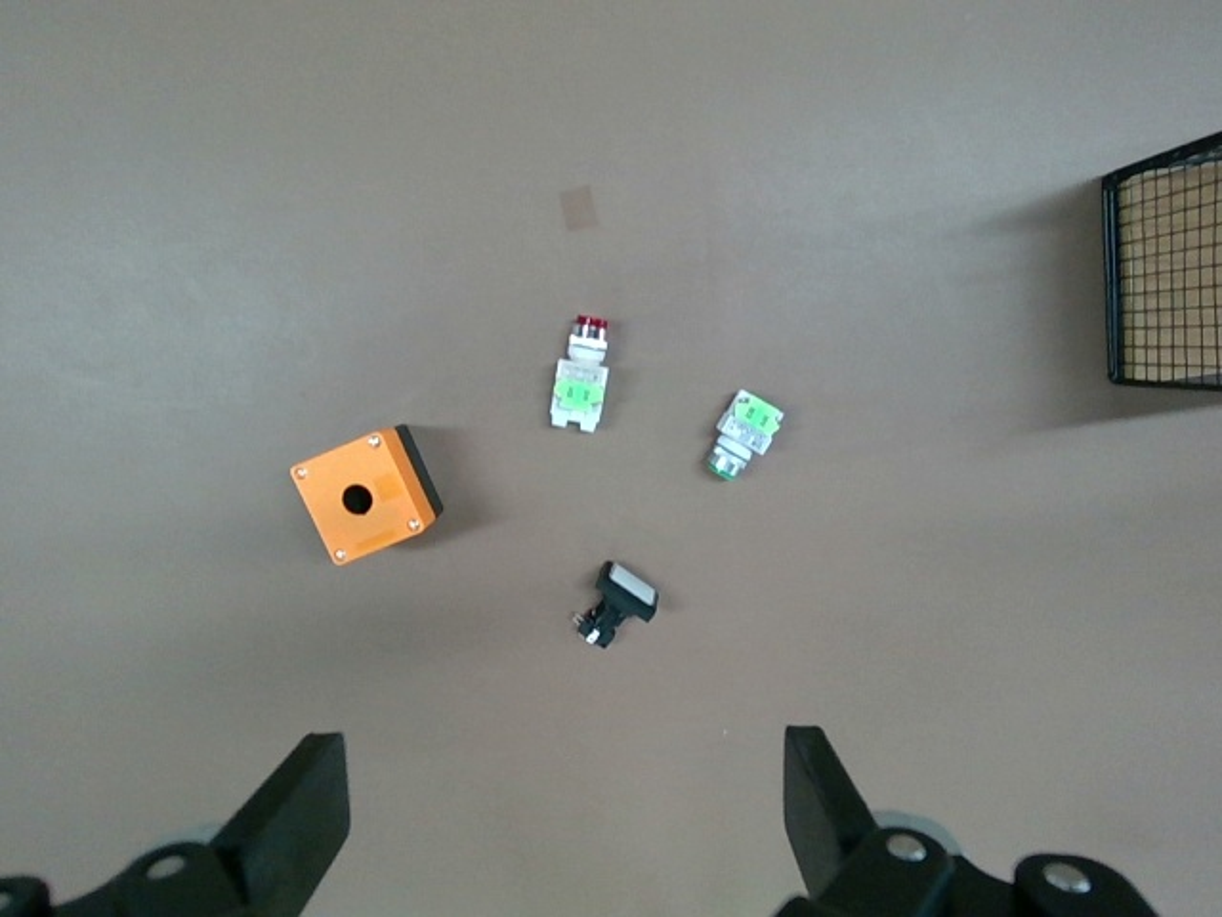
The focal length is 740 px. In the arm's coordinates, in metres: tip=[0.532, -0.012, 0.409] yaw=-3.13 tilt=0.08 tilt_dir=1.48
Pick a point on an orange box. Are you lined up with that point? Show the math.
Orange box: at (371, 497)
Going straight down, the gripper lands at: (608, 456)
Gap right in the picture ≈ -0.169 m
Gap up in the picture ≈ -0.019 m
Picture right, in the arm's axes = (cos(yaw), sin(yaw)) = (cos(-3.13), sin(-3.13)) = (-1.000, -0.012)
Picture up, in the arm's axes = (-sin(yaw), cos(yaw)) = (0.012, -1.000)
Move = gap right × picture right + gap up × picture up = -0.169 × (-1.000, -0.012) + (-0.019) × (0.012, -1.000) = (0.169, 0.021) m
Goal = tip + move = (0.532, -0.012) + (0.169, 0.021) = (0.701, 0.009) m
Length of the move = √(0.169² + 0.021²) = 0.170 m
Lined up (within 0.02 m)? 0.170 ≥ 0.02, so no
